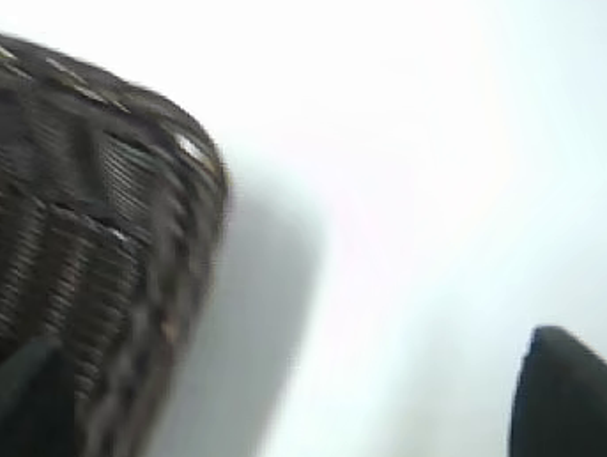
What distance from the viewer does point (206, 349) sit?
316mm

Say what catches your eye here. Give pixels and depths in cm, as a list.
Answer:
- basket (115, 211): 31.8 cm

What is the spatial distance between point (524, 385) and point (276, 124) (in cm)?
22.2

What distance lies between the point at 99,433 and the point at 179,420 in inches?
2.79

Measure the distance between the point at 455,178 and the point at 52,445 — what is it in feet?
0.747

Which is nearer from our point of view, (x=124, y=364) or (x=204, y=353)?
(x=124, y=364)

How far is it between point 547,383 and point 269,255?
0.218 metres

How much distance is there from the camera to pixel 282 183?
1.054ft

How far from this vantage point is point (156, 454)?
0.312m

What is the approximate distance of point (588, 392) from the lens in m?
0.098

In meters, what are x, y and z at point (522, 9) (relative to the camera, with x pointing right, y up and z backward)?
(0.082, 0.081, -0.324)

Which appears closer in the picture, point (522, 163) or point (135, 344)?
point (135, 344)

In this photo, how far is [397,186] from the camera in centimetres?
31.7

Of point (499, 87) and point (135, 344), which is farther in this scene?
point (499, 87)

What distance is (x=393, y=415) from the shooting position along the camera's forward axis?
0.308 metres

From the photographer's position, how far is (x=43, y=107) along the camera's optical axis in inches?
10.19

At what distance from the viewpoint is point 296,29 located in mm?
330

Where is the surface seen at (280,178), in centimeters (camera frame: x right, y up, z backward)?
(-0.9, 1.9, -32.1)
